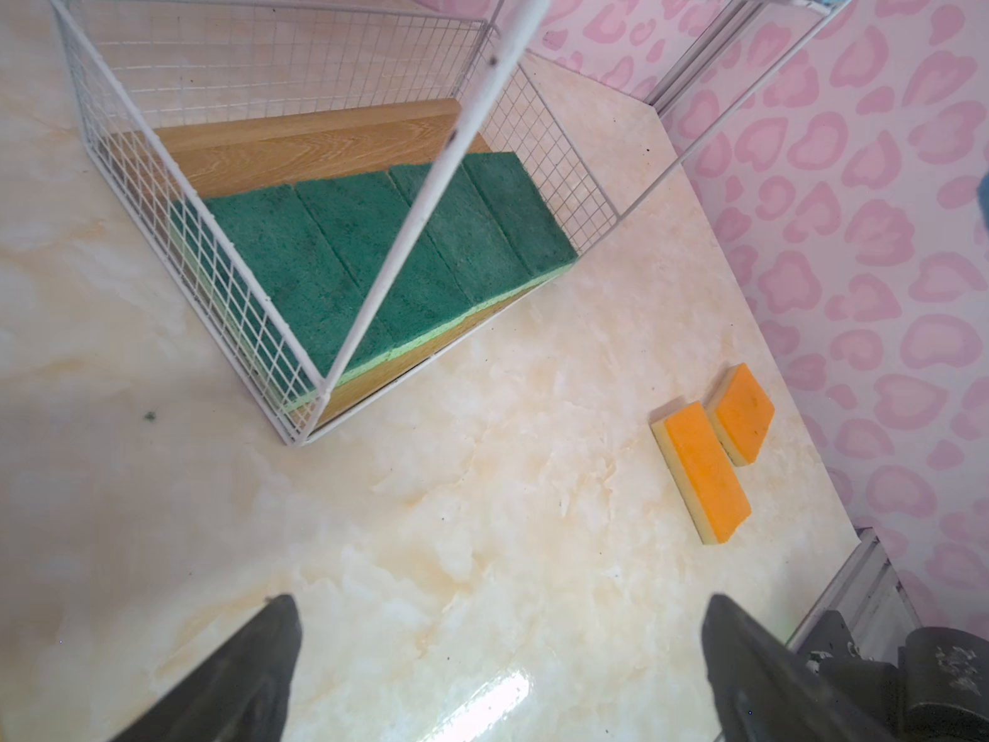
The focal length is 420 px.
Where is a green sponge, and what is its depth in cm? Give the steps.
Pixel: (497, 174)
Edge pixels: (484, 153), (558, 272)
Apparent span = sqrt((558 - 484)**2 + (272 - 153)**2) = 140 px
Real span ~ 11.7 cm
Distance = focal length * real span / apparent span = 420 * 11.7 / 140 = 35.1 cm
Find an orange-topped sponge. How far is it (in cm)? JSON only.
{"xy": [703, 473], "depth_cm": 40.6}
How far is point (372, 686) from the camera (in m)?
0.220
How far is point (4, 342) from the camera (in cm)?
19.1
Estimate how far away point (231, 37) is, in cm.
31.5
